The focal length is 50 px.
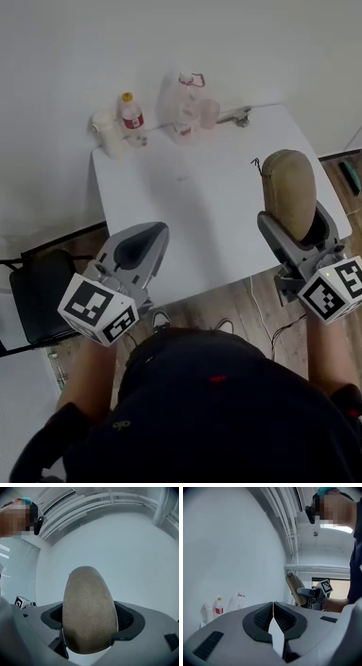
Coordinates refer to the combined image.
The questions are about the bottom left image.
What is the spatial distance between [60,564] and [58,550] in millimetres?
436

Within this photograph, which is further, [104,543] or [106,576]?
[104,543]

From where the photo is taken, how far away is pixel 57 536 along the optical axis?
4.323 feet

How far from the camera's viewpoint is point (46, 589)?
3.060 ft

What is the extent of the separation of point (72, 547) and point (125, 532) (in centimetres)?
97.2

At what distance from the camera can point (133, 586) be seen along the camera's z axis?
0.474 m

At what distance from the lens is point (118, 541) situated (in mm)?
620

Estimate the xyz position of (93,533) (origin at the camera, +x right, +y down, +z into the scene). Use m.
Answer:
(0.068, -0.794, 0.805)

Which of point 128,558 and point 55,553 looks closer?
point 128,558

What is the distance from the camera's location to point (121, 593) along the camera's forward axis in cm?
51.3

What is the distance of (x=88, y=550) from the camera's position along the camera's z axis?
769 mm

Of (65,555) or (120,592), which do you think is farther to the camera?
(65,555)

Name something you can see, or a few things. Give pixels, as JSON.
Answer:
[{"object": "case", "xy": [89, 612]}]

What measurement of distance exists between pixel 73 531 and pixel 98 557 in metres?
1.086

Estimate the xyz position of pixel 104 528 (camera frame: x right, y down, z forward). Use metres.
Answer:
(0.266, -0.888, 0.746)

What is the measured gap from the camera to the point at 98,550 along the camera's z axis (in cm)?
70.6

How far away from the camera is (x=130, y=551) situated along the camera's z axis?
1.765ft
